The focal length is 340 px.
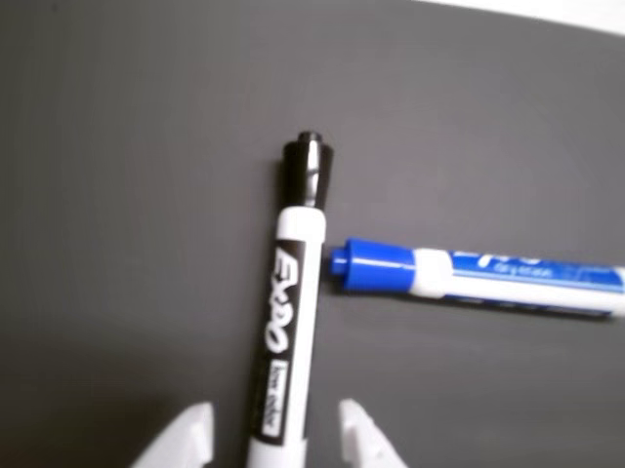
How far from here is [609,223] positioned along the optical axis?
14.8cm

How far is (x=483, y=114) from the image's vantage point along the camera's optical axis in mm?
148

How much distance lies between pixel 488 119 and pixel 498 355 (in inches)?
3.93

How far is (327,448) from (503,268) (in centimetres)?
9.3

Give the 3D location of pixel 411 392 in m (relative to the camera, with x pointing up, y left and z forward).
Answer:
(-0.061, -0.040, 0.134)

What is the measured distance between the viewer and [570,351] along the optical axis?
142mm

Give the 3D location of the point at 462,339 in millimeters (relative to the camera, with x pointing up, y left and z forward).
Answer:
(-41, -61, 138)

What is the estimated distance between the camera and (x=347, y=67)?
144 millimetres

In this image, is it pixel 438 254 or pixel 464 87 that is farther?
pixel 464 87

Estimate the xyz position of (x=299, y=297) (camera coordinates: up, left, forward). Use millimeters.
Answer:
(-19, 4, 110)

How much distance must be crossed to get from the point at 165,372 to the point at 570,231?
0.175m

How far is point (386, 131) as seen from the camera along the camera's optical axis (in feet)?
0.469

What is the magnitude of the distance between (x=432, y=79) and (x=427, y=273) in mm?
87

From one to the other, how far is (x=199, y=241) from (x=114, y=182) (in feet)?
0.129

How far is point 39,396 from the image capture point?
0.122 metres

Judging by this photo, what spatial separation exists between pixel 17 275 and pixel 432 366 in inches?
6.37

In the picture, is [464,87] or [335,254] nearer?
[335,254]

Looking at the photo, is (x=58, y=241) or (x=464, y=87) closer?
(x=58, y=241)

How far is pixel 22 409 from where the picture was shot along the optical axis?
0.396 ft

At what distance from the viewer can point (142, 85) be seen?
13.6cm

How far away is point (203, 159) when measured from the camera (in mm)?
135
